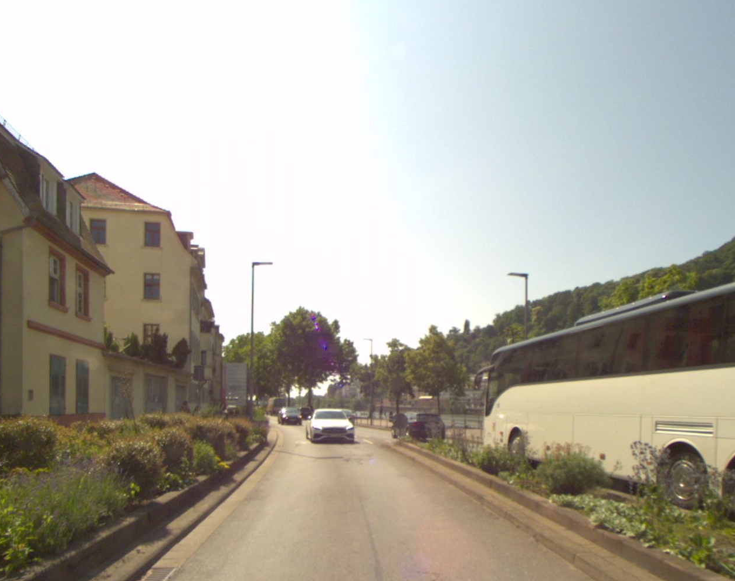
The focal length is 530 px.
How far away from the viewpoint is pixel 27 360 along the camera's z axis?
15.8m

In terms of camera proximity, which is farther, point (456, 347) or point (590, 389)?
point (456, 347)

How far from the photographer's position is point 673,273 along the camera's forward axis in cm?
1917

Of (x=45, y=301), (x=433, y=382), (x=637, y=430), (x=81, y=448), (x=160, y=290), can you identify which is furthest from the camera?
(x=433, y=382)

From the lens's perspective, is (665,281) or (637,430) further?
(665,281)

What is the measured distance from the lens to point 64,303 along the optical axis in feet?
61.8

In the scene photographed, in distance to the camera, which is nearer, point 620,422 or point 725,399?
point 725,399

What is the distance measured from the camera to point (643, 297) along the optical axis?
62.0ft

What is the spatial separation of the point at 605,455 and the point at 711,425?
8.59ft

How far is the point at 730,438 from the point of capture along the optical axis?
23.0 feet

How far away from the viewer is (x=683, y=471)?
7.79 metres

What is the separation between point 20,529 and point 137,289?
35191mm

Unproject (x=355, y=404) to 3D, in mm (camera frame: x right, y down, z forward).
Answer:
(-1620, 14569, 66721)

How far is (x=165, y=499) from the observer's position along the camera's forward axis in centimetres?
702

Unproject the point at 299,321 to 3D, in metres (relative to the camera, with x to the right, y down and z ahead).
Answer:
(-9.17, 4.36, 71.59)

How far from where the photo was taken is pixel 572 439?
11.0 metres

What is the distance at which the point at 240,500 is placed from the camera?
29.4 feet

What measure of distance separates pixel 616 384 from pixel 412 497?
4.33 metres

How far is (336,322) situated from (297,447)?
179 feet

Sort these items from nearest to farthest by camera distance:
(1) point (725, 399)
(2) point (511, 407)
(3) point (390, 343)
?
(1) point (725, 399)
(2) point (511, 407)
(3) point (390, 343)

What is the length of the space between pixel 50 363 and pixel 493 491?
1538 centimetres

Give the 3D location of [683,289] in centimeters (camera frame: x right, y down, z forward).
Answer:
(1081, 10, 1914)

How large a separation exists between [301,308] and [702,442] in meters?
70.1
